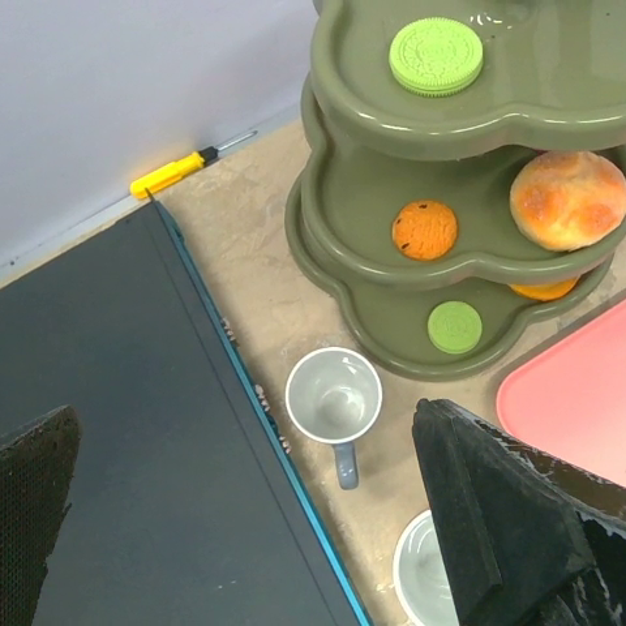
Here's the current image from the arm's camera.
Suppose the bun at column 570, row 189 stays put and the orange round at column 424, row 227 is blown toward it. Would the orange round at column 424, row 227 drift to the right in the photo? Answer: yes
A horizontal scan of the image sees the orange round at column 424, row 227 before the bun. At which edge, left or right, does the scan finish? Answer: right
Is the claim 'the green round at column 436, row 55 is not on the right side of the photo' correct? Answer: no
